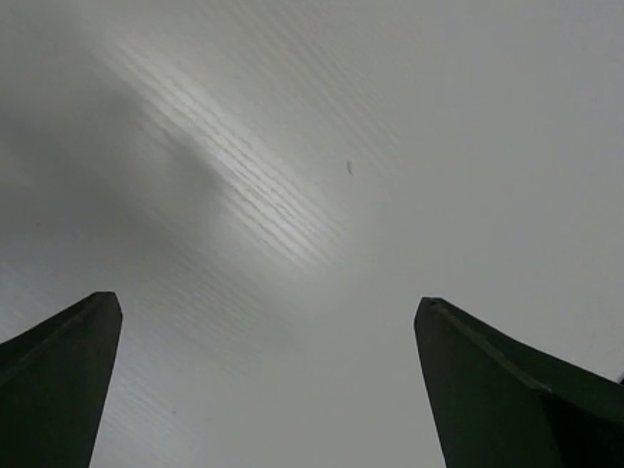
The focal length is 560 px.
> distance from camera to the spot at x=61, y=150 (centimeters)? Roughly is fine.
About 25 cm.
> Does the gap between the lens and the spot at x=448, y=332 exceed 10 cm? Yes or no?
Yes
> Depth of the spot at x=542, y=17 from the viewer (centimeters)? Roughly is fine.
31 cm, roughly.
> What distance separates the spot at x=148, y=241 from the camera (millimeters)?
Roughly 269 mm.
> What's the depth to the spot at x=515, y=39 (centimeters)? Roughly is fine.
About 31 cm.
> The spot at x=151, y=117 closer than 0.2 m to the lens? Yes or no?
No
